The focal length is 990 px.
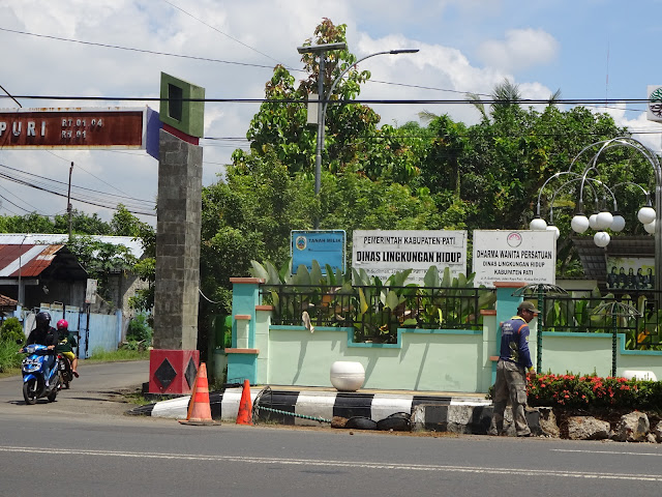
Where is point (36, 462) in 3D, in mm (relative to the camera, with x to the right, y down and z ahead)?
(-2567, 1863, 8656)

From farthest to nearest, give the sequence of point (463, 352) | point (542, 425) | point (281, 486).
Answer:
point (463, 352), point (542, 425), point (281, 486)

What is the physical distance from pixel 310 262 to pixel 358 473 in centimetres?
1166

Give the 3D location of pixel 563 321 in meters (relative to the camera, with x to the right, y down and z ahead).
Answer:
(4.05, 1.27, 17.30)

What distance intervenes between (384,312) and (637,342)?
14.4 feet

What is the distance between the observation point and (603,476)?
8633mm

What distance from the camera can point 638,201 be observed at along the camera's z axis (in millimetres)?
41594

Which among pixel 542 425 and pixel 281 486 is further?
pixel 542 425

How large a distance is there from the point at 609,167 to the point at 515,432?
1239 inches

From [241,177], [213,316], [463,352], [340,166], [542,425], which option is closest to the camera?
[542,425]

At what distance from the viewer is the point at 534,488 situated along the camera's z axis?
7.90 m

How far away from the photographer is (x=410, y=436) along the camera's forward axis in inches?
522

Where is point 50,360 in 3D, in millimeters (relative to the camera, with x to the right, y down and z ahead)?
(-4983, 1991, 17609)

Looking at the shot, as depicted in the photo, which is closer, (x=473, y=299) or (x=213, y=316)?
(x=473, y=299)

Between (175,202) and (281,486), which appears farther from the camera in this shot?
(175,202)

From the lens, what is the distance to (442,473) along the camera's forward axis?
8562 mm

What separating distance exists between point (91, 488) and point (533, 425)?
775 centimetres

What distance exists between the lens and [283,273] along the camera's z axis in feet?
62.6

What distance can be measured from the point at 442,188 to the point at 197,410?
33054 mm

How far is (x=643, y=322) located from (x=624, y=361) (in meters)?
0.86

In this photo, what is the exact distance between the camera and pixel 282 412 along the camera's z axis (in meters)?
14.7

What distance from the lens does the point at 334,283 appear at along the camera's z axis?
18.4m

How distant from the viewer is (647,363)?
1688cm
